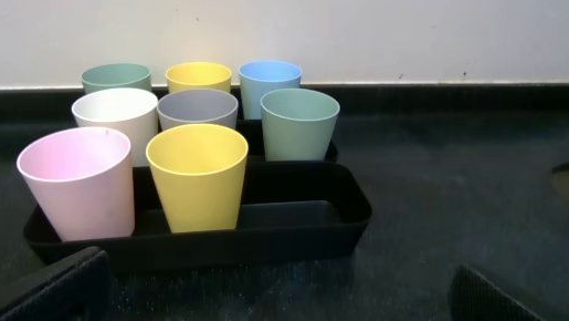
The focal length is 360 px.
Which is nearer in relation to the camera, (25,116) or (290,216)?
(290,216)

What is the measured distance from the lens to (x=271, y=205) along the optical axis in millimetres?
343

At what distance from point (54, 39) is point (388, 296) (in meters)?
0.458

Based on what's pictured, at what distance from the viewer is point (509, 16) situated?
0.514 m

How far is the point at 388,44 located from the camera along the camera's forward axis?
493 millimetres

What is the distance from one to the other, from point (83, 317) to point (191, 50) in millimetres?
398

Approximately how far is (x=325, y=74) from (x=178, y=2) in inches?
8.18

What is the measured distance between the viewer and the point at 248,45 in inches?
17.72

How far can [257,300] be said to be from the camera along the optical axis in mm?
258

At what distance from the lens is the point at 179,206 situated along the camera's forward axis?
0.248 meters

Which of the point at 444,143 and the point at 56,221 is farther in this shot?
the point at 444,143

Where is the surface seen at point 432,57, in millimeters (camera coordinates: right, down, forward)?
(207, -145, 517)

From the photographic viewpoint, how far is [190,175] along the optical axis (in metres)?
0.228

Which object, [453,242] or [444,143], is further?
[444,143]

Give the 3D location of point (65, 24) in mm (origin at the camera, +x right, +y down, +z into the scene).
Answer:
(-261, -162, 411)

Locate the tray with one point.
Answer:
[341,216]

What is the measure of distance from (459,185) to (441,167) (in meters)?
0.037

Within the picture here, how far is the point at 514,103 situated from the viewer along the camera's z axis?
0.577 m
